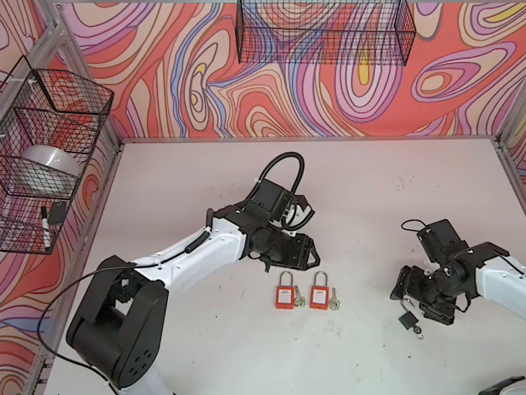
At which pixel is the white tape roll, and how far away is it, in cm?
(41, 168), 70.4 cm
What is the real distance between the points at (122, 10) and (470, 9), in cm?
84.1
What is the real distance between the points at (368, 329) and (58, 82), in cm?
90.1
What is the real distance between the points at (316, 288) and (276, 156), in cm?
35.1
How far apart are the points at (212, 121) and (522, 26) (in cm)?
86.9
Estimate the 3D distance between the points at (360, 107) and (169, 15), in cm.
57.6
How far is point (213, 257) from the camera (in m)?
0.58
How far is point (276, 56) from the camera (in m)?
1.09
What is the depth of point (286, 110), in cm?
120.8
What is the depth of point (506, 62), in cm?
110.0
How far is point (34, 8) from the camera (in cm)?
89.6
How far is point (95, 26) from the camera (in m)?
0.99
